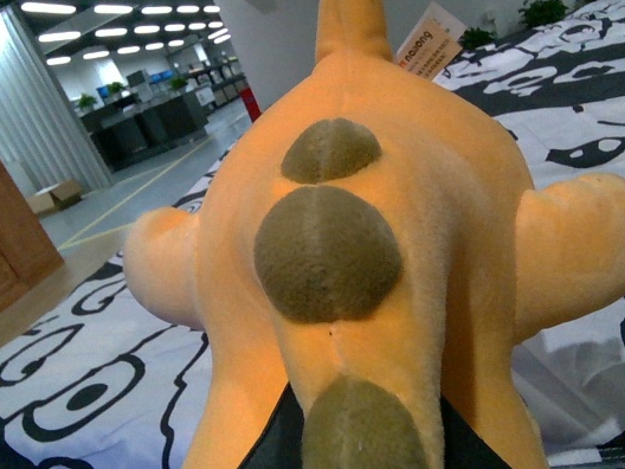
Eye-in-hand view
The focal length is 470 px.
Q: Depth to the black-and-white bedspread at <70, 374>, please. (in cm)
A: Around 42.5 cm.
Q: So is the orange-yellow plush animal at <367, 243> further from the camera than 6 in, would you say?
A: No.
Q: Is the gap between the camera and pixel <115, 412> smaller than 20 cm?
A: No.
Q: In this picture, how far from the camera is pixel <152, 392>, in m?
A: Around 0.365 m.
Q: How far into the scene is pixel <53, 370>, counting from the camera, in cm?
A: Around 44.4 cm.
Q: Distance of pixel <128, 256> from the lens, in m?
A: Around 0.163 m.
